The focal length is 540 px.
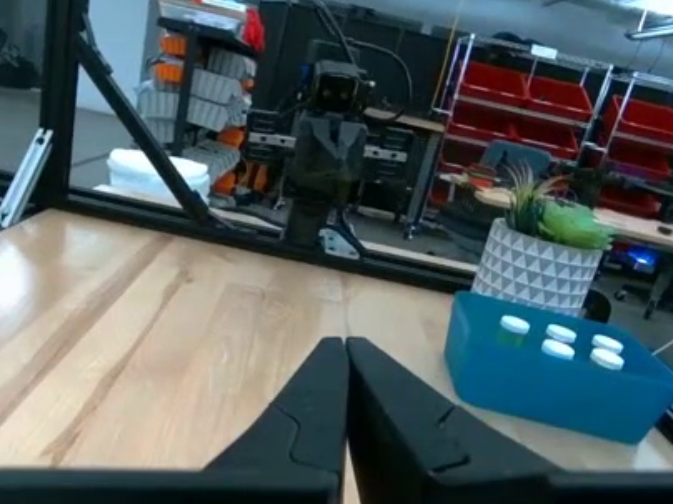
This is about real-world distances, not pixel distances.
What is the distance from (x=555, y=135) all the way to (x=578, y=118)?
0.18 metres

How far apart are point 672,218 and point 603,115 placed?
0.90 m

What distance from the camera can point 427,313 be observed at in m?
0.69

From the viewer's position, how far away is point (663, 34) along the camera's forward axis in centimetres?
438.3

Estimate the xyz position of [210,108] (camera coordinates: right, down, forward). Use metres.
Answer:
(-0.644, -0.725, 2.704)

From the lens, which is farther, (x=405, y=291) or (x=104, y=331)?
(x=405, y=291)

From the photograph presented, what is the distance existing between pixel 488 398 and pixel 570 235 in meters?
0.25

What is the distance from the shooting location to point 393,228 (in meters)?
3.64

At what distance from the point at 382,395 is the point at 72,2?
29.02 inches

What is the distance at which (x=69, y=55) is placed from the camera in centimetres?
66.5

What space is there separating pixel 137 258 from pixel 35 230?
13.9 centimetres

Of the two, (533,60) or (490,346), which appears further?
(533,60)

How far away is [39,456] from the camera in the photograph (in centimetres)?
29.9

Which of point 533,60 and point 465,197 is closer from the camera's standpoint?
point 465,197

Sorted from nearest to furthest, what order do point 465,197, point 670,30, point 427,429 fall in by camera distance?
1. point 427,429
2. point 465,197
3. point 670,30

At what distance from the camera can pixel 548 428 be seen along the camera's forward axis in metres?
0.48

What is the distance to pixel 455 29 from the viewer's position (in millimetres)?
4185

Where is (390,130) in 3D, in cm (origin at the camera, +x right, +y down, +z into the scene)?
(5.8, -13.4, 60.8)

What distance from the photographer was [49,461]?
0.30 m

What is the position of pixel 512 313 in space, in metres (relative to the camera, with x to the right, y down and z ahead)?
(0.181, 0.065, 0.578)

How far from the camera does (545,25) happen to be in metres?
4.40

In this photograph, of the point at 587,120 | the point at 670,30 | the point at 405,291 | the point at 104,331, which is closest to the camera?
the point at 104,331

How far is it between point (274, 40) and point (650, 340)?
2.82 m
